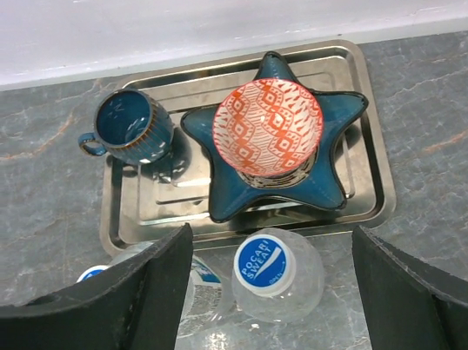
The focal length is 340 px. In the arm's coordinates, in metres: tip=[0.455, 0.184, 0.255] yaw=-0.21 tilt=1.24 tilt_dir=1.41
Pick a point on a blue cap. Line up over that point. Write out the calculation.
Blue cap: pixel (264, 260)
Spot straight below the gripper: (280, 246)
Gap right in the image: about -0.009 m
Gap up in the image: about -0.007 m
Image right, in the arm's axes = (cos(yaw), sin(yaw)) = (cos(-0.21), sin(-0.21)) = (0.978, -0.208)
Image up, in the arm's axes = (-sin(yaw), cos(yaw)) = (0.208, 0.978)
Move = gap right * image right + gap up * image up = -0.009 * (0.978, -0.208) + (-0.007) * (0.208, 0.978) = (-0.010, -0.005) m
New position = tip + move = (0.455, 0.184) + (-0.010, -0.005) = (0.445, 0.179) m
Length of the move = sqrt((-0.010)^2 + (-0.005)^2) = 0.011 m
Lined up before moving (within 0.02 m)? 0.011 < 0.02, so yes
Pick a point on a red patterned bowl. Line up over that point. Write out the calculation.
Red patterned bowl: pixel (267, 126)
Spot straight below the gripper: (280, 246)
Gap right in the image: about -0.038 m
Gap up in the image: about 0.183 m
Image right, in the arm's axes = (cos(yaw), sin(yaw)) = (cos(-0.21), sin(-0.21)) = (0.978, -0.208)
Image up, in the arm's axes = (-sin(yaw), cos(yaw)) = (0.208, 0.978)
Move = gap right * image right + gap up * image up = -0.038 * (0.978, -0.208) + 0.183 * (0.208, 0.978) = (0.001, 0.187) m
New position = tip + move = (0.455, 0.184) + (0.001, 0.187) = (0.456, 0.371) m
Length of the move = sqrt(0.001^2 + 0.187^2) = 0.187 m
Lined up before moving (within 0.02 m)? 0.187 >= 0.02, so no
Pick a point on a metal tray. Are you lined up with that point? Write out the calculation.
Metal tray: pixel (150, 200)
Spot straight below the gripper: (280, 246)
Gap right in the image: about -0.190 m
Gap up in the image: about 0.106 m
Image right, in the arm's axes = (cos(yaw), sin(yaw)) = (cos(-0.21), sin(-0.21)) = (0.978, -0.208)
Image up, in the arm's axes = (-sin(yaw), cos(yaw)) = (0.208, 0.978)
Move = gap right * image right + gap up * image up = -0.190 * (0.978, -0.208) + 0.106 * (0.208, 0.978) = (-0.164, 0.143) m
New position = tip + move = (0.455, 0.184) + (-0.164, 0.143) = (0.291, 0.327) m
Length of the move = sqrt((-0.164)^2 + 0.143^2) = 0.218 m
Lined up (within 0.02 m)? 0.218 >= 0.02, so no
